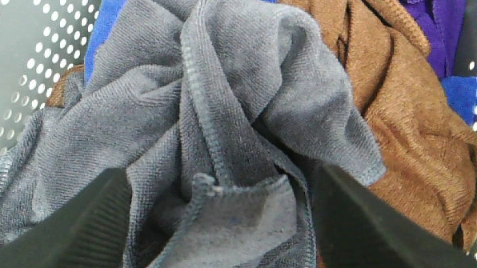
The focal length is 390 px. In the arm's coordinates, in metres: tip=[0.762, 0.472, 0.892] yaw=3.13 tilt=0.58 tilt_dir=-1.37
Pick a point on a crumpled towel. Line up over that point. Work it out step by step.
Crumpled towel: pixel (229, 77)
Where the gripper would land: (219, 195)
Error right in the picture: about -0.003 m
Error up in the picture: about 0.050 m
Picture right, in the arm's axes = (cos(yaw), sin(yaw)) = (cos(3.13), sin(3.13)) = (-1.000, 0.012)
Picture up, in the arm's axes = (-sin(yaw), cos(yaw)) = (-0.012, -1.000)
Move = error right * picture right + error up * picture up = -0.003 * (-1.000, 0.012) + 0.050 * (-0.012, -1.000) = (0.002, -0.050) m
Goal = tip + move = (0.762, 0.472) + (0.002, -0.050) = (0.764, 0.422) m
Length of the move = sqrt(0.002^2 + (-0.050)^2) = 0.050 m
Lined up before moving (within 0.02 m)? 0.050 >= 0.02, so no
